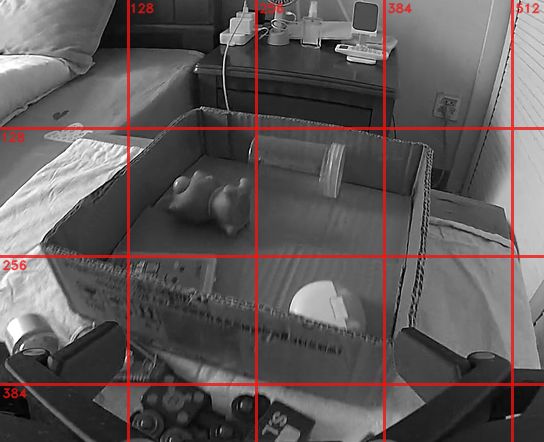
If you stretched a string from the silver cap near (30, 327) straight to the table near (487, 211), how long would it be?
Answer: 18.1 inches.
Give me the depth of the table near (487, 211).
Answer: 17.0 inches.
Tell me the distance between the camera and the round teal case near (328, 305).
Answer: 11.0 inches.
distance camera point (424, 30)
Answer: 43.7 inches.
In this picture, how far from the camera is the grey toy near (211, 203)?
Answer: 13.6 inches.
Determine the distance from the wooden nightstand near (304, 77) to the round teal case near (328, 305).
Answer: 28.5 inches.
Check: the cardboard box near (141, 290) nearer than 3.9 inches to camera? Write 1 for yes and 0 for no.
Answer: 0
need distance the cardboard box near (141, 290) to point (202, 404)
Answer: 3.1 inches.
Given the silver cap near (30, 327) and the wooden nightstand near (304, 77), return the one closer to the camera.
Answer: The silver cap.
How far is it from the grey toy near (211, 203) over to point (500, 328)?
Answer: 10.3 inches.
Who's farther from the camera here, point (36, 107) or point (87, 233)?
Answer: Point (36, 107).
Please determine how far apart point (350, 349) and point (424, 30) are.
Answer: 46.3 inches.
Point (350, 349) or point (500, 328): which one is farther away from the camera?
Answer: Point (500, 328).
